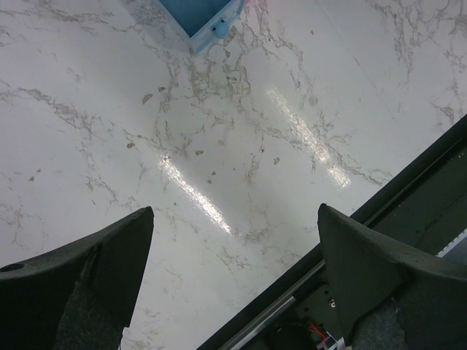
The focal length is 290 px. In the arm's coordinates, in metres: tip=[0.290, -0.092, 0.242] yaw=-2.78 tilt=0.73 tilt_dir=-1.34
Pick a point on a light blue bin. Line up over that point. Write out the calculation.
Light blue bin: at (205, 29)
Where the gripper would land: (216, 162)
Error right in the image ≈ -0.011 m
Error up in the image ≈ 0.140 m
Image right, in the arm's axes = (cos(yaw), sin(yaw)) = (cos(-2.78), sin(-2.78)) = (-0.935, -0.354)
Image up, in the arm's axes = (-sin(yaw), cos(yaw)) = (0.354, -0.935)
Move = error right * image right + error up * image up = -0.011 * (-0.935, -0.354) + 0.140 * (0.354, -0.935) = (0.060, -0.127) m
Target = tip + move = (0.290, -0.092) + (0.060, -0.127) = (0.350, -0.219) m
Distance to move = sqrt(0.060^2 + (-0.127)^2) = 0.140 m
Lined up to begin with (within 0.02 m)? 0.140 >= 0.02, so no
